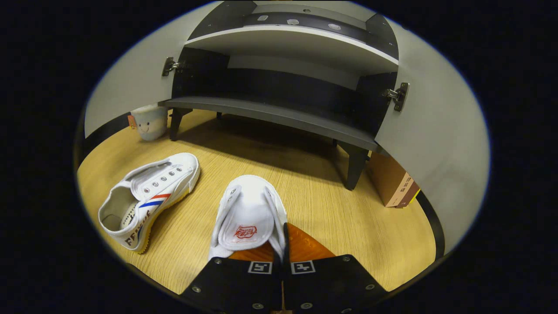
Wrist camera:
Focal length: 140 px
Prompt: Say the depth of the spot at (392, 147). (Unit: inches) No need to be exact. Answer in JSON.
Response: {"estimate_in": 6}

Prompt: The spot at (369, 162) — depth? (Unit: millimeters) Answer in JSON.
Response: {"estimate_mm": 357}

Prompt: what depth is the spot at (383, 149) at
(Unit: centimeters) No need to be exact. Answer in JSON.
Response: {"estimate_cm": 19}

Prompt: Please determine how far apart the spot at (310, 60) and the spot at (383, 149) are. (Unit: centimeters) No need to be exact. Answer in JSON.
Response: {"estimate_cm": 38}

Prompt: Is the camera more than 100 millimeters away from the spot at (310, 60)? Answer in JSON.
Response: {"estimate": true}

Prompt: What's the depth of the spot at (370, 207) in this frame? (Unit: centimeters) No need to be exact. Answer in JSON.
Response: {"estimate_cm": 23}

